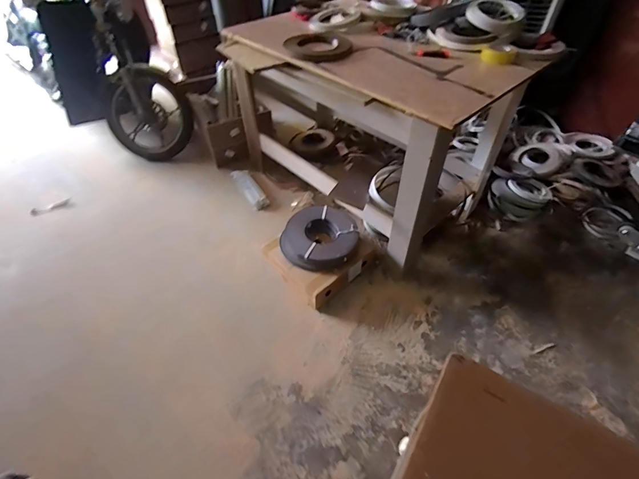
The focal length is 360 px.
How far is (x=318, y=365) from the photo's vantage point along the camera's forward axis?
140.6cm

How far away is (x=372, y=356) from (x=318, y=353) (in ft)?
0.719

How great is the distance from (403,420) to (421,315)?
1.435ft

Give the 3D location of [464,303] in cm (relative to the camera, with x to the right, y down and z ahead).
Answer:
(63.4, 27.9, 156.0)

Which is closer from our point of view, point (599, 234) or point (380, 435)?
point (380, 435)

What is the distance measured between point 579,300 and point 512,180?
78.4cm

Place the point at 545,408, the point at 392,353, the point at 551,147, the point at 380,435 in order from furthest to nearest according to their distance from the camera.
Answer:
the point at 551,147 → the point at 392,353 → the point at 380,435 → the point at 545,408

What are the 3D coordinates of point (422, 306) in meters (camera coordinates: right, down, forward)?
(0.451, 0.293, 1.557)

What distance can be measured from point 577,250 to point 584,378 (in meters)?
0.682

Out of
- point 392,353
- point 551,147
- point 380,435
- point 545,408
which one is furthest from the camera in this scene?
point 551,147

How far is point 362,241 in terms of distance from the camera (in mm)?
1636

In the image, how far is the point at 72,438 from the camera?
4.355 ft

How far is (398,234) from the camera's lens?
154.2 cm

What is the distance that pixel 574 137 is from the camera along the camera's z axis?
2279 millimetres

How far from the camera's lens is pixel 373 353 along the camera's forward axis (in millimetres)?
1424

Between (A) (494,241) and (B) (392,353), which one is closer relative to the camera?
(B) (392,353)

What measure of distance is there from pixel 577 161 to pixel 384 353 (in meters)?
1.661

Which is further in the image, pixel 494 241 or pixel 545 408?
pixel 494 241

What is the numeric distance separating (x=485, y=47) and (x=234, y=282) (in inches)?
58.07

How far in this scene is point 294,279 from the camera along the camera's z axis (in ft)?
5.293

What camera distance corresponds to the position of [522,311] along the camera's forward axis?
1512mm

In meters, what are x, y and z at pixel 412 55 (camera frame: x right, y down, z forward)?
(0.389, -0.774, 1.491)

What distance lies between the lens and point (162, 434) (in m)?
1.344
